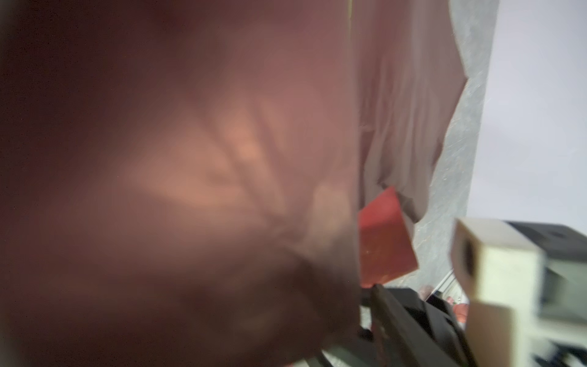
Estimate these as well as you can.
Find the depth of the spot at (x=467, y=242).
105 millimetres
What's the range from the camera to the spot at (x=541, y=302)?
85 millimetres
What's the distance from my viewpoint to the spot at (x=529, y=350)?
90 millimetres
